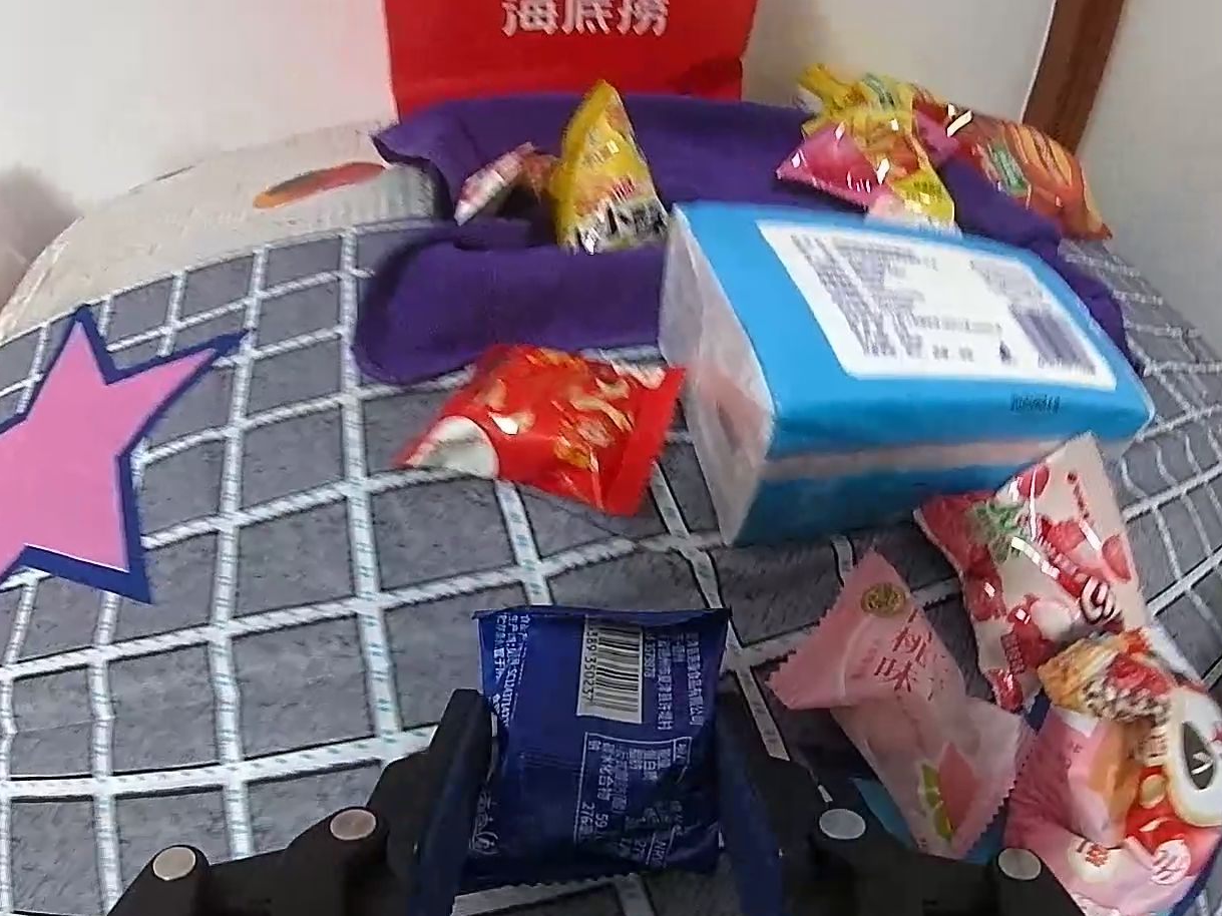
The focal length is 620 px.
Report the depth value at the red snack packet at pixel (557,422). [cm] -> About 15.8 cm from the camera.
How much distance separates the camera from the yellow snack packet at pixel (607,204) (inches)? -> Somewhere near 7.9 in.
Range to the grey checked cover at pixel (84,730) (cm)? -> Close to 12.0 cm.
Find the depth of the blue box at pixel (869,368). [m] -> Maybe 0.126 m.
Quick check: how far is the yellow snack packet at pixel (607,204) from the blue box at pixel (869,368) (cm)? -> 12.7 cm
